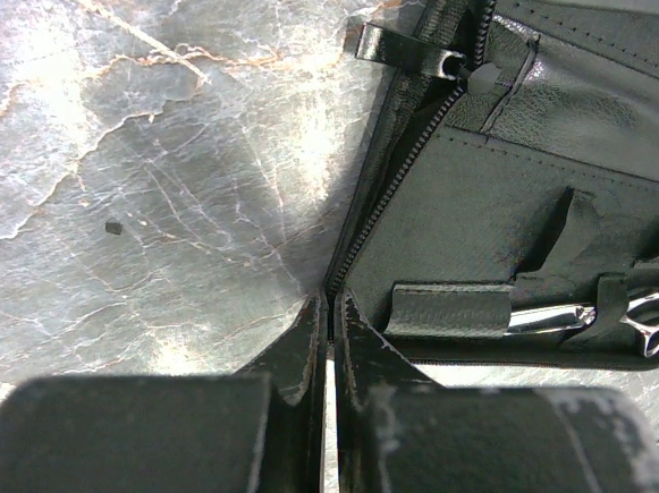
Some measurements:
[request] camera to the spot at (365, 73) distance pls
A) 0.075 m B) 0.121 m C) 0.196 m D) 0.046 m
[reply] B
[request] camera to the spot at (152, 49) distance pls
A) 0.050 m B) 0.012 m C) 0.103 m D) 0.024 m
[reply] C
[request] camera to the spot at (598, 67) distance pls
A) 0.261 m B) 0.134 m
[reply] B
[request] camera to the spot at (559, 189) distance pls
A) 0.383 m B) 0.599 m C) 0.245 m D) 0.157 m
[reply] D
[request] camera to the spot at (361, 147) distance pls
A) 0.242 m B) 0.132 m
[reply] B
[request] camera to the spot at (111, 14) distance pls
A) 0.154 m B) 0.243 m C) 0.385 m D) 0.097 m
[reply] D
